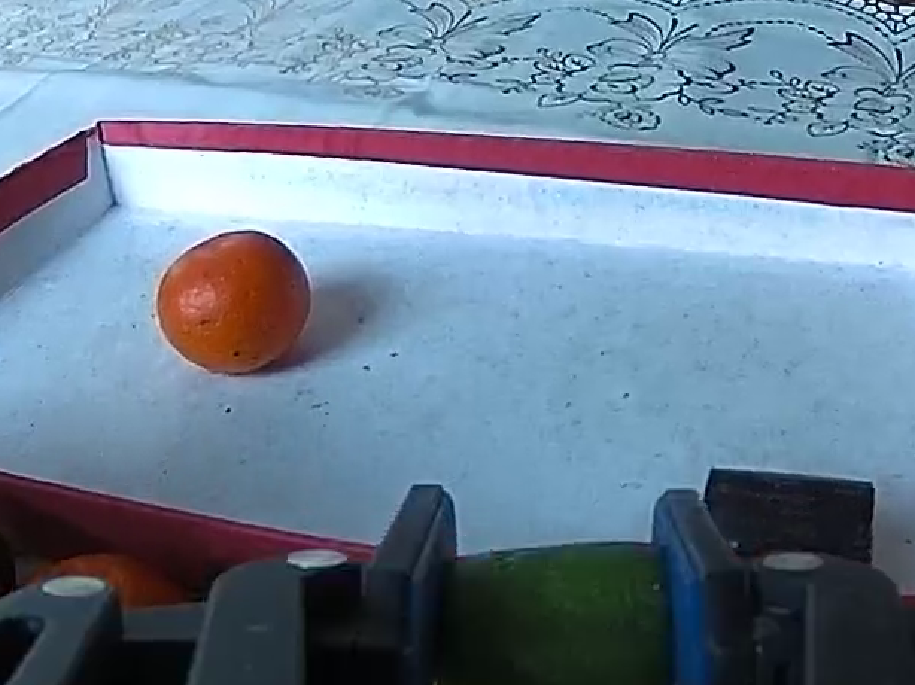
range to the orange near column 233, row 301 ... 292 millimeters
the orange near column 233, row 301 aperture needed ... 43 millimeters
